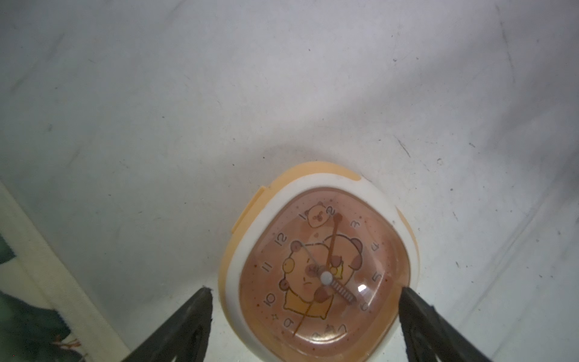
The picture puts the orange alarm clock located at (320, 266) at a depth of 10 cm.
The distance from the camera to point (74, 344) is 12 cm.
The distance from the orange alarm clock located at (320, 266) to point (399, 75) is 13 cm.
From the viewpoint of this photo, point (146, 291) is 12 cm away.
